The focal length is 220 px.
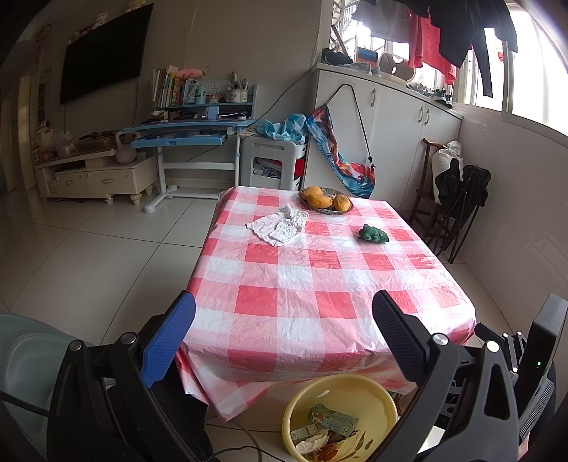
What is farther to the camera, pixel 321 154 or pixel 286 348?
pixel 321 154

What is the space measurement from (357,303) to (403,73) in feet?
5.889

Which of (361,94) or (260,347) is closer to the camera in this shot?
(260,347)

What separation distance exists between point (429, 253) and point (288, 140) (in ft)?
3.316

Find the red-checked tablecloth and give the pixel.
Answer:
[319, 290]

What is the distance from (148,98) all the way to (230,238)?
1.658 m

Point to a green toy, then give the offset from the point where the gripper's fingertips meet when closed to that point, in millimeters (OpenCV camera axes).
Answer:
[373, 235], offset (196, -25, 310)

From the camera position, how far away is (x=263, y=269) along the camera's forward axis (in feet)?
1.137

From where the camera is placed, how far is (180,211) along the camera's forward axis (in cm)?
133.9

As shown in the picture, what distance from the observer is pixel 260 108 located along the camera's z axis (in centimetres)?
136.4

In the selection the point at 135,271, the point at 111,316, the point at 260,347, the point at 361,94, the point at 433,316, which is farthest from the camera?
the point at 361,94

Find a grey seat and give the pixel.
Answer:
(24,359)

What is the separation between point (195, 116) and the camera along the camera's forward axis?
1272 mm

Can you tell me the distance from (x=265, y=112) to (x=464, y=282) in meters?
1.742

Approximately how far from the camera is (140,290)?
75.4cm

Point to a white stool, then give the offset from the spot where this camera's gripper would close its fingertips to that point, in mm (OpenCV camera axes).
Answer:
(273,160), offset (-56, -475, 1185)

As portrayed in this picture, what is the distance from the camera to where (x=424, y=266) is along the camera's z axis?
38.7cm

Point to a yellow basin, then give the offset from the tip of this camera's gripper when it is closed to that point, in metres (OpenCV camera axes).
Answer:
(377,398), offset (0.192, 0.303, 0.183)

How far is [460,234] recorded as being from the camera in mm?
1119

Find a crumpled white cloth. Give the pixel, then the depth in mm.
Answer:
(280, 226), 464 mm

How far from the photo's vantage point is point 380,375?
358mm

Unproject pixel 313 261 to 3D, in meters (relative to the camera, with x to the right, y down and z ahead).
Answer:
(0.056, 0.054, 0.382)

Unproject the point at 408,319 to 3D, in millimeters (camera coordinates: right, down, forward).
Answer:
(55, 39, 79)
